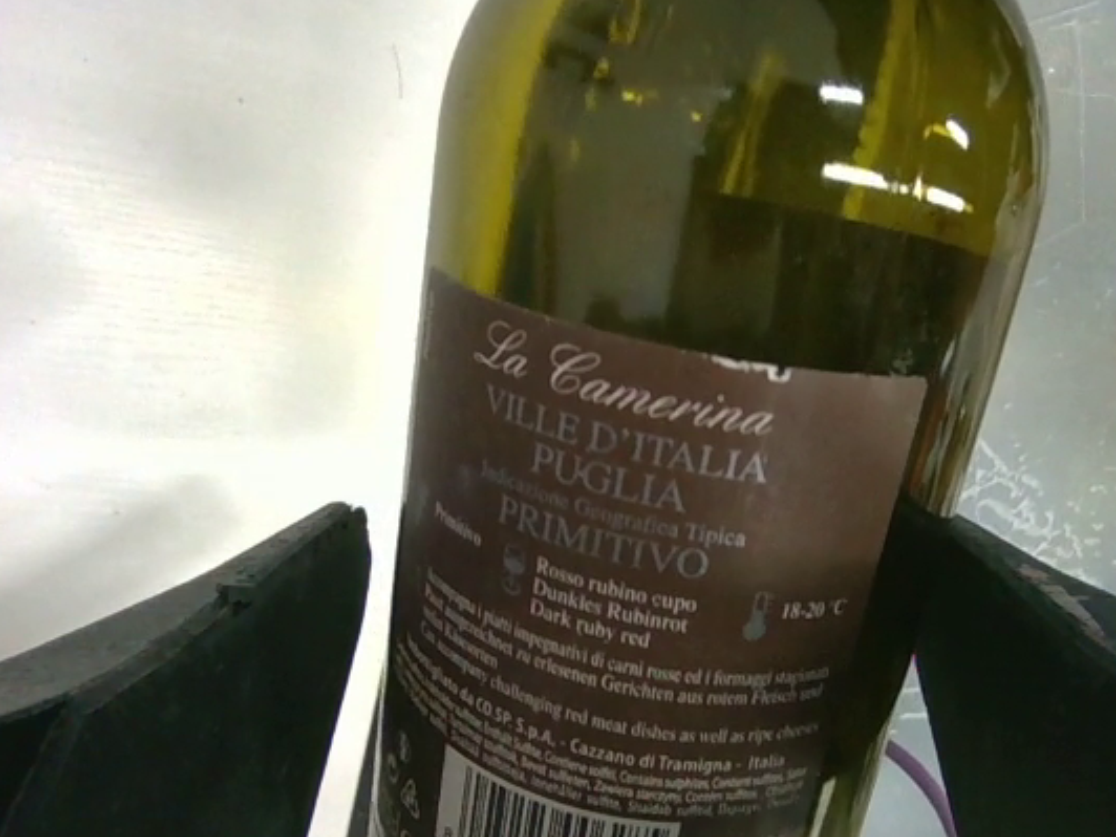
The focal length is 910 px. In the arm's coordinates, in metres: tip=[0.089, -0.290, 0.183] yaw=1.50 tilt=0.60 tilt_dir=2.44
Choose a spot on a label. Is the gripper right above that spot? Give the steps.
Label: at (655, 483)
Spot straight below the gripper: (630, 514)
Error right in the image ≈ -0.015 m (as if seen from straight overhead; perspective puts the point's pixel right of the landing spot)
Error up in the image ≈ 0.032 m
Image right, in the arm's axes = (cos(yaw), sin(yaw)) = (cos(1.50), sin(1.50)) = (0.071, 0.997)
Image up, in the arm's axes = (-sin(yaw), cos(yaw)) = (-0.997, 0.071)
Move = error right * image right + error up * image up = -0.015 * (0.071, 0.997) + 0.032 * (-0.997, 0.071) = (-0.033, -0.013) m
Goal = tip + move = (0.089, -0.290) + (-0.033, -0.013) = (0.056, -0.303) m
Distance to move = sqrt((-0.033)^2 + (-0.013)^2) = 0.035 m
Lined up (within 0.02 m)? 0.035 >= 0.02, so no
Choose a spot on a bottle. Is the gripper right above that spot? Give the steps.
Bottle: at (735, 204)
Spot straight below the gripper: (630, 514)
Error right in the image ≈ -0.006 m (as if seen from straight overhead; perspective puts the point's pixel right of the landing spot)
Error up in the image ≈ 0.059 m
Image right, in the arm's axes = (cos(yaw), sin(yaw)) = (cos(1.50), sin(1.50)) = (0.071, 0.997)
Image up, in the arm's axes = (-sin(yaw), cos(yaw)) = (-0.997, 0.071)
Move = error right * image right + error up * image up = -0.006 * (0.071, 0.997) + 0.059 * (-0.997, 0.071) = (-0.059, -0.002) m
Goal = tip + move = (0.089, -0.290) + (-0.059, -0.002) = (0.030, -0.292) m
Distance to move = sqrt((-0.059)^2 + (-0.002)^2) = 0.059 m
Lined up (within 0.02 m)? 0.059 >= 0.02, so no
